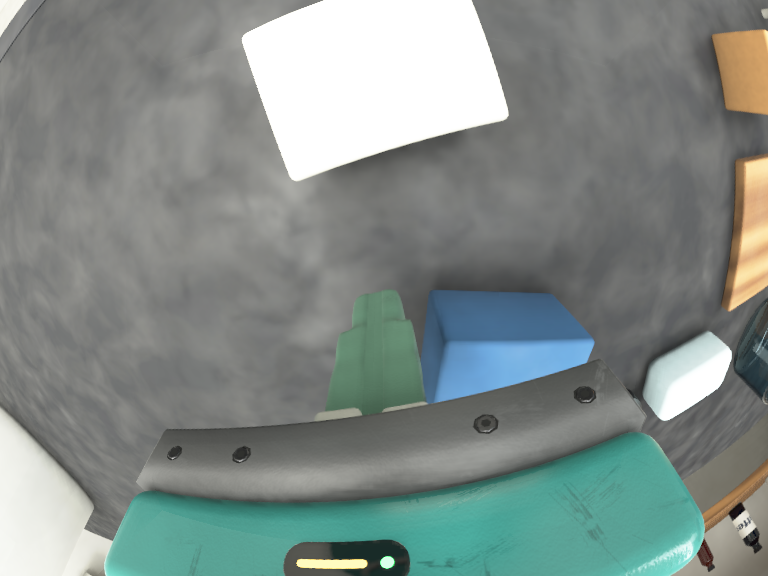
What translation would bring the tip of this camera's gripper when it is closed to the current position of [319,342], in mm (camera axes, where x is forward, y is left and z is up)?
(48, 39, -23)

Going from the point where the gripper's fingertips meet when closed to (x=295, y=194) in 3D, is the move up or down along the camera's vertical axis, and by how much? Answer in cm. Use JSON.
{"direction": "up", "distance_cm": 5.9}

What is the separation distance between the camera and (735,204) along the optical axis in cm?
15.2

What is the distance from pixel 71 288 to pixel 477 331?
299 mm

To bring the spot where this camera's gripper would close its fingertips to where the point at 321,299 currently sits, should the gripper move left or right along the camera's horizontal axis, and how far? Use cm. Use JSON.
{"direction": "left", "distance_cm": 3.4}

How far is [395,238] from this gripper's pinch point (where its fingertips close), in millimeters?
42

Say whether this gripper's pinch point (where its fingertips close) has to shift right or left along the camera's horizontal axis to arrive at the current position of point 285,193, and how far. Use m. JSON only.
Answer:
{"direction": "left", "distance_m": 0.049}

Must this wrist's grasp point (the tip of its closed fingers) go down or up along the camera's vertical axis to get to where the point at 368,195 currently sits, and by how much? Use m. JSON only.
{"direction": "up", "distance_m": 0.057}

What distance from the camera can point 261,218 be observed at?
16.6 cm

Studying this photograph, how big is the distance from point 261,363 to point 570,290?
20.8cm

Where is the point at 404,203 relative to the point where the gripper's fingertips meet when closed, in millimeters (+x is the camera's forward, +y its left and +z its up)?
(12, -12, 54)

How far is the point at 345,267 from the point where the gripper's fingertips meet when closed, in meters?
0.039

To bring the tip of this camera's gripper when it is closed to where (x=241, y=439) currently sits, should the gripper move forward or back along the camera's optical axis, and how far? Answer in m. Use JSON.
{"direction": "back", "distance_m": 0.089}

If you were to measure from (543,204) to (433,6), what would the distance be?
4.72 inches

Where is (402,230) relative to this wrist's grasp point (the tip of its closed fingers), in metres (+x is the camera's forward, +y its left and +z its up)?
(0.018, -0.011, 0.040)

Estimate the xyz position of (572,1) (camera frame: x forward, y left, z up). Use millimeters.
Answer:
(110, -104, 158)

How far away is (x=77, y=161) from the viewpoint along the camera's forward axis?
141 millimetres

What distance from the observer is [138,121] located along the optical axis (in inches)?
5.37

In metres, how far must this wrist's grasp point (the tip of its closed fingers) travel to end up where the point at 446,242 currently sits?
0.054

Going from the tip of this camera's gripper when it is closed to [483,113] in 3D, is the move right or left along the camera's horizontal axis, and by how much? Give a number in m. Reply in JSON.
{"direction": "right", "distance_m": 0.035}
